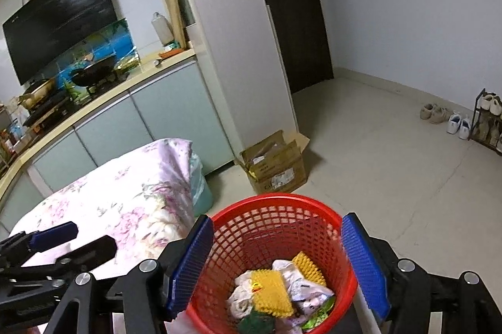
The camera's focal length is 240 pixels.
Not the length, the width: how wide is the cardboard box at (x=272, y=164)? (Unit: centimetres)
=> 28.9 centimetres.
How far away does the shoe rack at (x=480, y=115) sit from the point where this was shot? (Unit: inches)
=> 41.6 inches.
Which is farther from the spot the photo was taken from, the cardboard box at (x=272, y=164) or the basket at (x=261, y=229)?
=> The cardboard box.
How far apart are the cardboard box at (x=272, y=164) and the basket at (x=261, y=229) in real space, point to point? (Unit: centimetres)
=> 77.0 centimetres.
